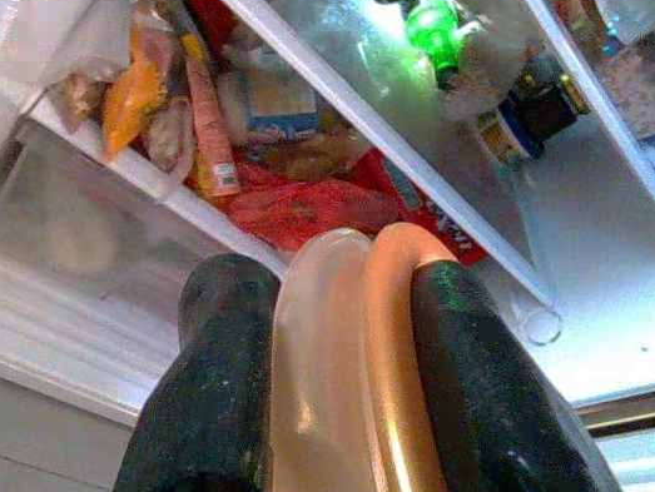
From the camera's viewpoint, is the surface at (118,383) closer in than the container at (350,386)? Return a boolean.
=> False
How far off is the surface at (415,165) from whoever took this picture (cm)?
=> 47.5 centimeters
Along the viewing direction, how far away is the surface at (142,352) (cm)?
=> 72.6 centimeters
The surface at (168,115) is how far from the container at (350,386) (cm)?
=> 48.5 centimeters
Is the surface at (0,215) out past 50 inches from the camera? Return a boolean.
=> False
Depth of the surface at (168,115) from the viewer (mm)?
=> 508 millimeters
